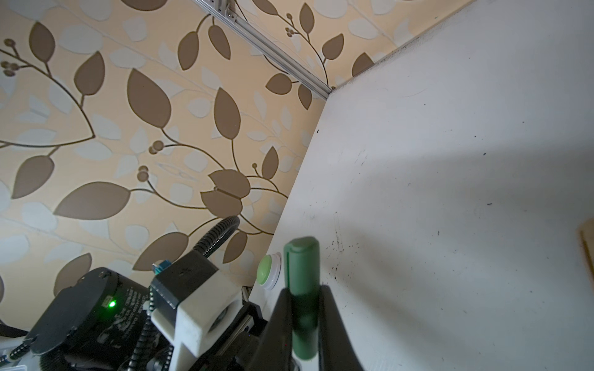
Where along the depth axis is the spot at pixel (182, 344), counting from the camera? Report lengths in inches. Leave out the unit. 4.9
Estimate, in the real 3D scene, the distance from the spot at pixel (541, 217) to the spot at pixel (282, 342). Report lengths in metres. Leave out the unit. 0.244
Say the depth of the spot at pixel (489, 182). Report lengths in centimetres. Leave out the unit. 22.5
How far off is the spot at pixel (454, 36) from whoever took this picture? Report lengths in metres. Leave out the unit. 0.356
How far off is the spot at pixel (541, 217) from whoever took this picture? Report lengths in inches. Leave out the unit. 7.2
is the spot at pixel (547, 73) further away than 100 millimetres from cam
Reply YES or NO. YES.
